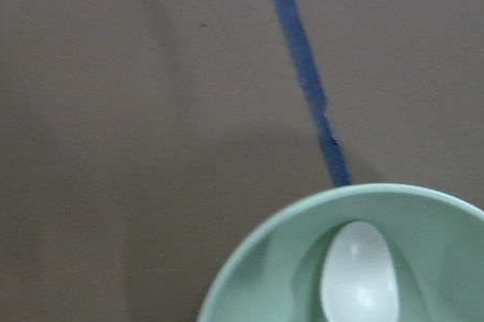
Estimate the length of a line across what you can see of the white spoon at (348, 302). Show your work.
True size ~ 3.2 cm
Opposite edges: (322, 302), (398, 302)
Size in pixels = 398 - 322 = 76 px
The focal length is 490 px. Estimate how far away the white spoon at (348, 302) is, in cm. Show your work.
Depth = focal length * true size / size in pixels = 490 * 3.2 / 76 = 20.6 cm
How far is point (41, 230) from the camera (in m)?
0.22
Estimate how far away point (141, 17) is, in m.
0.21
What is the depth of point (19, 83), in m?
0.21
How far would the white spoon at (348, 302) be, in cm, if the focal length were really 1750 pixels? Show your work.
Depth = focal length * true size / size in pixels = 1750 * 3.2 / 76 = 73.7 cm
